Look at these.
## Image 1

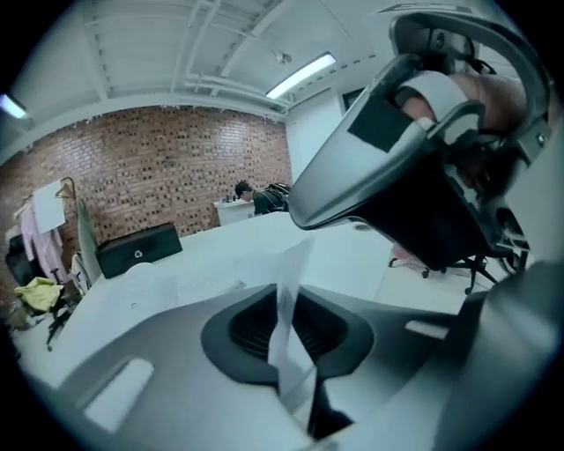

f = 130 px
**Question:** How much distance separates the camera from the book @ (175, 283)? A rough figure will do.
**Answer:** 0.2 m

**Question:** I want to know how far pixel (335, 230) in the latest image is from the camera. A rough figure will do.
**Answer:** 0.4 m

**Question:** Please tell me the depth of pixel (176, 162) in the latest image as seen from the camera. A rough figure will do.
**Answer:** 1.5 m

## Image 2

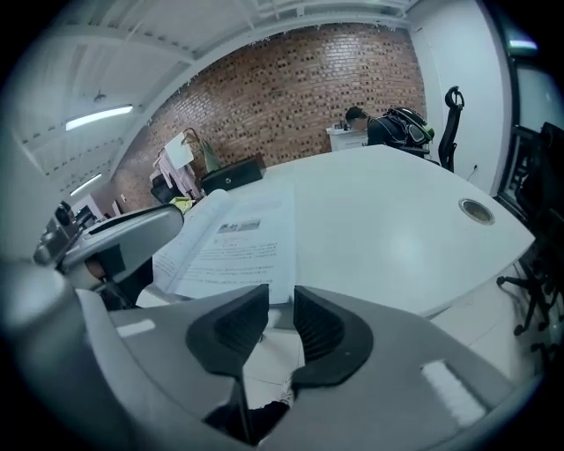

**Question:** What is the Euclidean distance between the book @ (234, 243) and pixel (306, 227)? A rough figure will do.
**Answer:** 0.1 m

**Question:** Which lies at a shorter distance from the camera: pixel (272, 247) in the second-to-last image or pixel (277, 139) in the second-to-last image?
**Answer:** pixel (272, 247) in the second-to-last image

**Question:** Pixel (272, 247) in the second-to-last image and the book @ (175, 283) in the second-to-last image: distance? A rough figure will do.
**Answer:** 0.2 m

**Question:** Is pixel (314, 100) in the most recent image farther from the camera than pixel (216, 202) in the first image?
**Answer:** no

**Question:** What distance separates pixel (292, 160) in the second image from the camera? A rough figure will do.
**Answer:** 2.0 m

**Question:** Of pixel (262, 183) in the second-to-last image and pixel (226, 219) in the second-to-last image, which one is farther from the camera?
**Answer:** pixel (262, 183) in the second-to-last image

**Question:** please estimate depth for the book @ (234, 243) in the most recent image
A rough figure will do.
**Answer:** 0.2 m

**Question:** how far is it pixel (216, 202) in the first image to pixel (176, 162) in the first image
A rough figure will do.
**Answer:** 0.9 m

